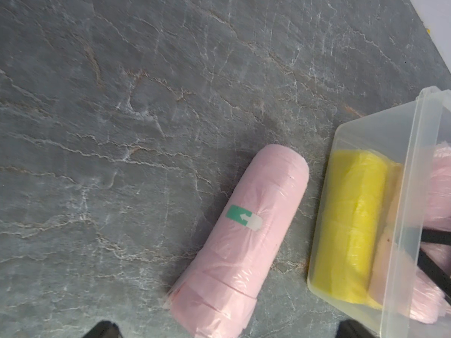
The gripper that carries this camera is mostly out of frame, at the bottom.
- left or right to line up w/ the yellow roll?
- Should be right.
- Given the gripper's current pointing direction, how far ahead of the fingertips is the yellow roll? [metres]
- Roughly 0.130 m.
